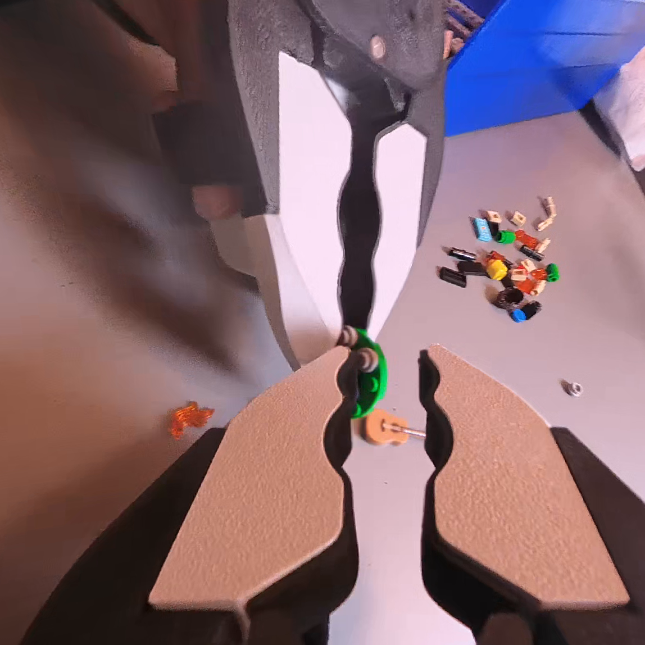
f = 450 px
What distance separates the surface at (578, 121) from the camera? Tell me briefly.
From the lens, the surface at (578, 121) is about 17.1 in away.

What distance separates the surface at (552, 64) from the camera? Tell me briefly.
From the lens, the surface at (552, 64) is about 12.7 in away.

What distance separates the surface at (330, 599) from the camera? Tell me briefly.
From the lens, the surface at (330, 599) is about 2.8 in away.

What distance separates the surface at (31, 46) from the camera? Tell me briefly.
From the lens, the surface at (31, 46) is about 9.6 in away.

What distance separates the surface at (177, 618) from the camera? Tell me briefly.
From the lens, the surface at (177, 618) is about 2.4 in away.

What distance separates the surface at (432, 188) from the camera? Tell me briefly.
From the lens, the surface at (432, 188) is about 7.0 in away.

